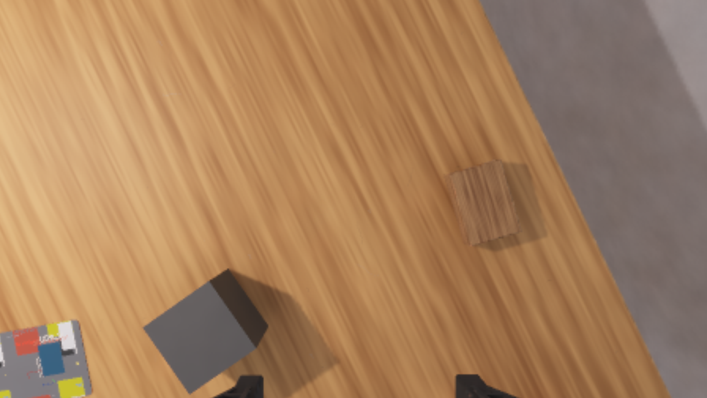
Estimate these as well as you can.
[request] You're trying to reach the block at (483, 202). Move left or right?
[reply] It's right for the block at (483, 202).
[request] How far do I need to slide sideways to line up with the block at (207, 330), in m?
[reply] Best guess: 0.082 meters left.
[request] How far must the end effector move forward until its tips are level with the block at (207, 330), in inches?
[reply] The block at (207, 330): 4.7 inches.
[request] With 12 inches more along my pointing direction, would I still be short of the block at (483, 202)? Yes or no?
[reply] No
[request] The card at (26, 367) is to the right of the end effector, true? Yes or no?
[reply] No
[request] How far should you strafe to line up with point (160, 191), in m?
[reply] I'd say 0.127 meters left.
